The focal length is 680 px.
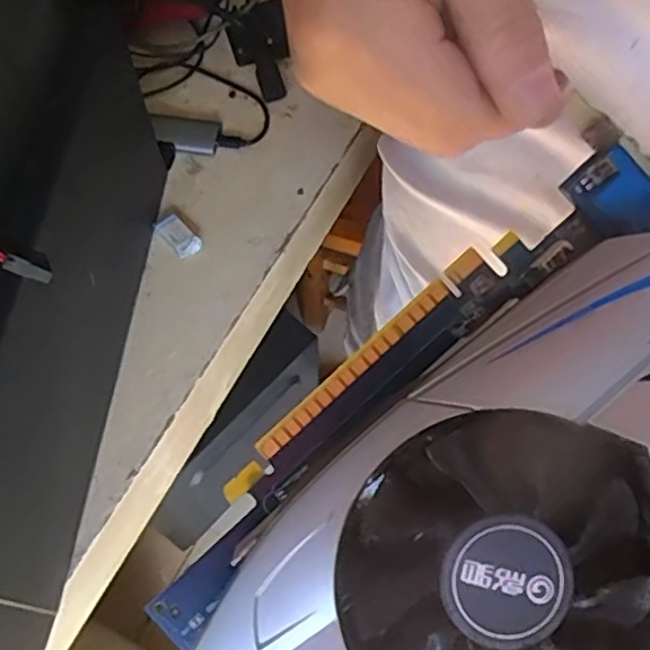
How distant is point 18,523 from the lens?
0.455 metres

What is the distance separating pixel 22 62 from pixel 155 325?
228 millimetres

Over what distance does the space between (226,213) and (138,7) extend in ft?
0.760

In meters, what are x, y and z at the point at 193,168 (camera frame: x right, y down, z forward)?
(-0.120, -0.143, 0.626)

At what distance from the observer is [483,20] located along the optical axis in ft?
0.609

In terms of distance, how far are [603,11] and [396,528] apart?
0.168 m

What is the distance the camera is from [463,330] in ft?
0.638

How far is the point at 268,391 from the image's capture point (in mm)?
1009

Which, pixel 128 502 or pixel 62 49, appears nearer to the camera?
pixel 62 49

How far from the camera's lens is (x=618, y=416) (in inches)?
6.50

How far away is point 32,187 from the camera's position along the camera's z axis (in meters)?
0.393

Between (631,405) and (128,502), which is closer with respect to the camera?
(631,405)

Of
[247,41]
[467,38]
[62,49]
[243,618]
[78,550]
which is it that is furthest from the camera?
[247,41]

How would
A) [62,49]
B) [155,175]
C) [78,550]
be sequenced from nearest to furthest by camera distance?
1. [62,49]
2. [78,550]
3. [155,175]

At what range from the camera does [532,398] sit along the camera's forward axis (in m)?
0.164

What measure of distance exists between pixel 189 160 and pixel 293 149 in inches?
3.83

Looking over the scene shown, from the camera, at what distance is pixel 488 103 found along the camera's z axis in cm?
19.5

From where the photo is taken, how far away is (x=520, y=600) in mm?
161

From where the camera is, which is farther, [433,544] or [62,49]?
[62,49]

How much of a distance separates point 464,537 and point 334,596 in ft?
0.110

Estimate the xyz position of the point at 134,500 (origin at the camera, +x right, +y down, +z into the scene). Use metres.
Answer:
(-0.141, 0.130, 0.508)

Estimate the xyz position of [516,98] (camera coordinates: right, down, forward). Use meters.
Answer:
(0.054, -0.064, 0.192)

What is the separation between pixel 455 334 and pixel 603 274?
0.044m
